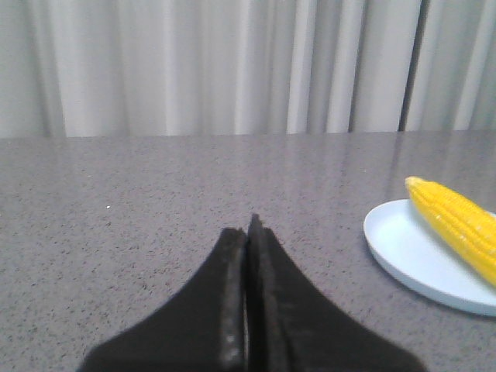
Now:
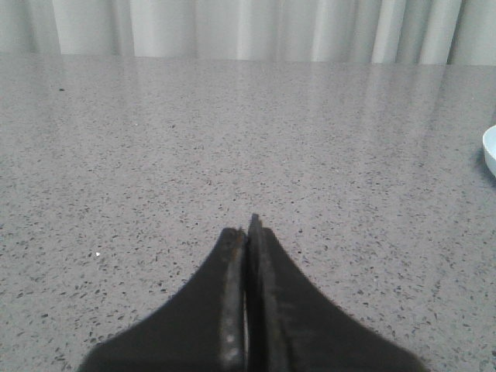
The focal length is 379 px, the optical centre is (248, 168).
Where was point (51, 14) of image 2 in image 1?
out of view
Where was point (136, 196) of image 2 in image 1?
[78, 313]
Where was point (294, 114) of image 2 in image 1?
[218, 201]
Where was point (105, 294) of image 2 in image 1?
out of view
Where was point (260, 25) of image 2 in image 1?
[186, 106]
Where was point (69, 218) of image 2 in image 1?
[18, 345]
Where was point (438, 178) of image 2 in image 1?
[331, 263]
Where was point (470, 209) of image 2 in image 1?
[352, 293]
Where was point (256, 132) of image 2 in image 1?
[185, 225]
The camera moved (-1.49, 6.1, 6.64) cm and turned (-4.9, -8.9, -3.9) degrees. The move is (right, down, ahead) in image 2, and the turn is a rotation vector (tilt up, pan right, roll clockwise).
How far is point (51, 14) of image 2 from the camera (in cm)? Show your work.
Match in image 1: out of view, so can't triangulate
Depth by eye ≈ 65.0 cm
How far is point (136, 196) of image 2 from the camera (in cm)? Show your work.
Match in image 1: (78, 313)
Lens distortion: small
With the camera's turn undone = (78, 313) rotated by (4.9, 8.9, 3.9) degrees = (141, 261)
Shift in y = 261 - 196 = 65 px
Pixels from centre = 261 - 168 = 93 px
Depth = (focal length × move down - pixels from centre × move ahead) / shift = (379 × 6.1 - 93 × 6.64) / 65 = (2311.9 - 617.52) / 65 = 1694.38 / 65 = 26.1 cm
